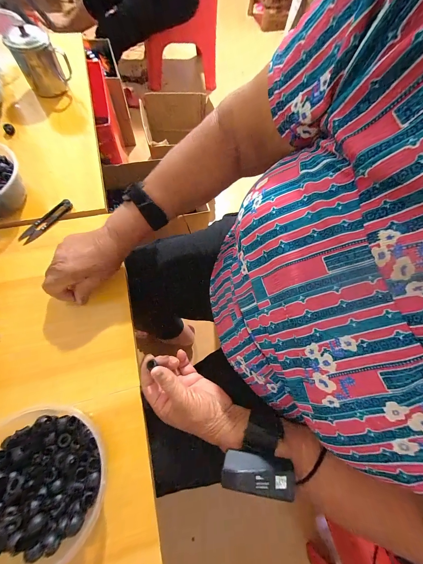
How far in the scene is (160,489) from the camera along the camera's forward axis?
0.293 meters

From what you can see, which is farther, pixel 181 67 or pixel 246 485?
pixel 181 67

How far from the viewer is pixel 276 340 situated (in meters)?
0.212

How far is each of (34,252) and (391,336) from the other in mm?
467

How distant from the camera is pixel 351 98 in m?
0.142

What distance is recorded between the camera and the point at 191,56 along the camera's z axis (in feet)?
4.960

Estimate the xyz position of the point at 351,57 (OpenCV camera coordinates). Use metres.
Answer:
(0.090, -0.144, 0.142)

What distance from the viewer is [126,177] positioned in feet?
2.589

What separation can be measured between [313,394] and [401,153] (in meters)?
0.178

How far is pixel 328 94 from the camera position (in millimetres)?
162

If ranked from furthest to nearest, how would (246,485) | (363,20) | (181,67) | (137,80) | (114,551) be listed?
1. (181,67)
2. (137,80)
3. (114,551)
4. (246,485)
5. (363,20)

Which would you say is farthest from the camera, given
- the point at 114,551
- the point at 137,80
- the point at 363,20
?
the point at 137,80

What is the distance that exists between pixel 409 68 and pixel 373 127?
0.027m

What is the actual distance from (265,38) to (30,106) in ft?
6.337

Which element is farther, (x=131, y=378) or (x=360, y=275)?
(x=131, y=378)

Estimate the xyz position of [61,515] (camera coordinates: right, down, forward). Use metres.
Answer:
(-0.156, 0.244, 0.231)

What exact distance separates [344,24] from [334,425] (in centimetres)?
28.4

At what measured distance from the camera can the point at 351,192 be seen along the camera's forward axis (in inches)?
6.19

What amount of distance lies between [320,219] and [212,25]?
1692 mm

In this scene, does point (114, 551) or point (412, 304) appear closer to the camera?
point (412, 304)

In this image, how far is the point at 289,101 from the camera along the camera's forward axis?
0.190 metres

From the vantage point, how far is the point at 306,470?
226mm

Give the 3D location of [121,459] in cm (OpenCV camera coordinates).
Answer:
(-11.2, 22.1, 27.6)
